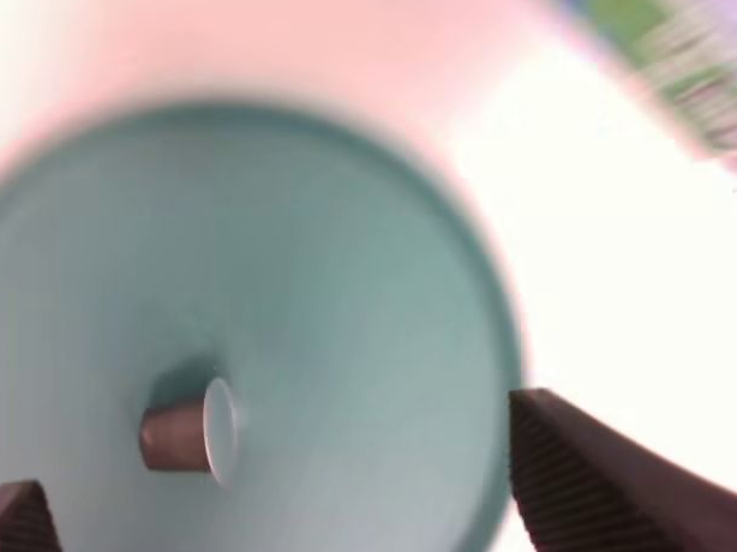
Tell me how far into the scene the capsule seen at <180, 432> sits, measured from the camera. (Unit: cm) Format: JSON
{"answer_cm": 23.2}
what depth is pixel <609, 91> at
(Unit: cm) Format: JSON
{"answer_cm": 25.7}
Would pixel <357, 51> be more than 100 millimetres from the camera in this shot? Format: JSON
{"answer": true}
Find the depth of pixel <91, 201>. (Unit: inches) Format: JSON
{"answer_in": 9.3}
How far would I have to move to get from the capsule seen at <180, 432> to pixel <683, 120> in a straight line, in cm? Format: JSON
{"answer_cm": 20.4}
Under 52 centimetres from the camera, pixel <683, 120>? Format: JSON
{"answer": true}
